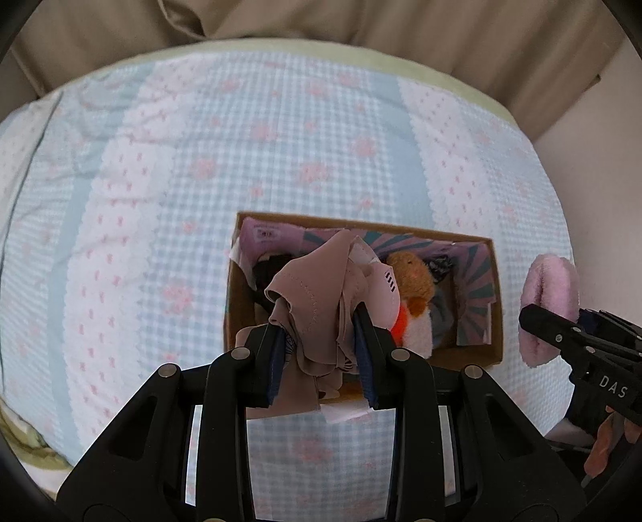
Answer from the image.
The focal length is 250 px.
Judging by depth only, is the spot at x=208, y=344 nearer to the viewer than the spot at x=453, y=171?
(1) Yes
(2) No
1
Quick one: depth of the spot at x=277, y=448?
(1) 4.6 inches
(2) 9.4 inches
2
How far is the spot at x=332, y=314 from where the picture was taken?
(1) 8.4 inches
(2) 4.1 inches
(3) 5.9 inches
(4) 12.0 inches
2
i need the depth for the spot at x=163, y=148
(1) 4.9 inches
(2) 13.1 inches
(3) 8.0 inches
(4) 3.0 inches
2
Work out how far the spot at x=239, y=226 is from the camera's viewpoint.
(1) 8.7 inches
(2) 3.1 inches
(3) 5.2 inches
1
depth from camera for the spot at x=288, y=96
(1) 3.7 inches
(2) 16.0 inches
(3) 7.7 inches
2
